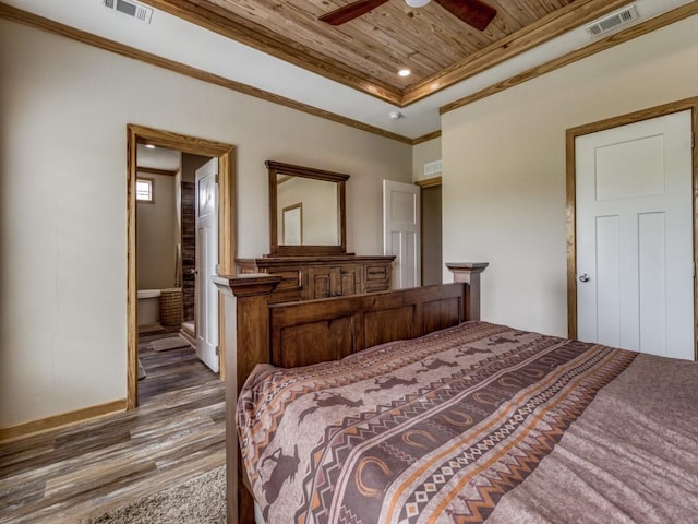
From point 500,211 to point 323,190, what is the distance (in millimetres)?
1864

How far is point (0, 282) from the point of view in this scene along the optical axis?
2.11 meters

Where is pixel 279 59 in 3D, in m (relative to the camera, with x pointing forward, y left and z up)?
(2.78, 0.57, 1.68)

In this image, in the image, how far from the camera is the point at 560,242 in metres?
2.86

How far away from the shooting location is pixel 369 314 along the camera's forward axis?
174cm

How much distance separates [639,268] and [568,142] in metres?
1.13

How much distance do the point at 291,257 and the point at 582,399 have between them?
2.73m

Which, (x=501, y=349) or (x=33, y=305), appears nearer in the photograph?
(x=501, y=349)

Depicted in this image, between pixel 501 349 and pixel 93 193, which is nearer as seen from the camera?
pixel 501 349

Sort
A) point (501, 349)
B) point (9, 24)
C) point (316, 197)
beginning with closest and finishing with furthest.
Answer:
point (501, 349) → point (9, 24) → point (316, 197)

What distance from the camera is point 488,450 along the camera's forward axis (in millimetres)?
807

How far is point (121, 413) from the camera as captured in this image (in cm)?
248

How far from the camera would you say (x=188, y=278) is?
506 centimetres

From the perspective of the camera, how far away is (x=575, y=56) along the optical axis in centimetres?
273

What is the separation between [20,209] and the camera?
2.17 meters

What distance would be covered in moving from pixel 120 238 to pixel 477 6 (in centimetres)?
281

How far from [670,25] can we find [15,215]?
4561mm

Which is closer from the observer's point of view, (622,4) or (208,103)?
(622,4)

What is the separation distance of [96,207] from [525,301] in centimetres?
361

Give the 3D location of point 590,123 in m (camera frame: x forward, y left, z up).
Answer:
(2.68, -1.93, 1.10)

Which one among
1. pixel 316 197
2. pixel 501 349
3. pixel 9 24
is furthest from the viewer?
pixel 316 197

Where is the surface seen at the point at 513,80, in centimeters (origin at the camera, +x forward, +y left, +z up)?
(311, -152, 169)

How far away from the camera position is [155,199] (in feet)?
20.3
